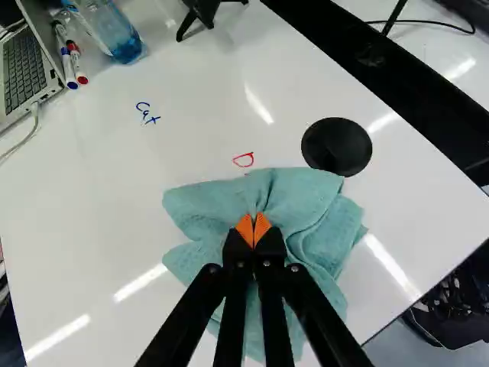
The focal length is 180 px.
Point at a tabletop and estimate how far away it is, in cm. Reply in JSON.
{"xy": [92, 228], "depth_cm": 25.1}
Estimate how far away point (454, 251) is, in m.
0.185
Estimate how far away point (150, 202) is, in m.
0.252
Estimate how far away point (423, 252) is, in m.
0.189
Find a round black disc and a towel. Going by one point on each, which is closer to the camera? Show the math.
Round black disc: at (336, 145), depth ≈ 23.8 cm
Towel: at (306, 206), depth ≈ 20.1 cm
Comparison: 20.1 < 23.8
Closer to the camera: towel
